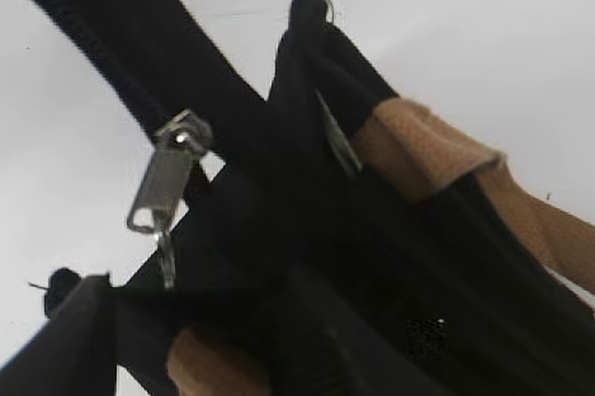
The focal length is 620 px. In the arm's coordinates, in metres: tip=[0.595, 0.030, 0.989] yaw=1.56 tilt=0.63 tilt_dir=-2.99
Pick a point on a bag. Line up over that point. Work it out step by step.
Bag: at (357, 334)
Going straight down, the gripper lands at: (239, 318)
Gap right in the picture ≈ 0.026 m
Gap up in the picture ≈ -0.002 m
Picture right, in the arm's axes = (cos(yaw), sin(yaw)) = (cos(1.56), sin(1.56)) = (0.011, 1.000)
Picture up, in the arm's axes = (-sin(yaw), cos(yaw)) = (-1.000, 0.011)
Move = gap right · picture right + gap up · picture up = 0.026 · (0.011, 1.000) + (-0.002) · (-1.000, 0.011) = (0.002, 0.026) m
Goal = tip + move = (0.595, 0.030) + (0.002, 0.026) = (0.597, 0.056) m
Distance to move = √(0.002² + 0.026²) = 0.026 m
Lined up already (within 0.02 m)? 0.026 ≥ 0.02, so no
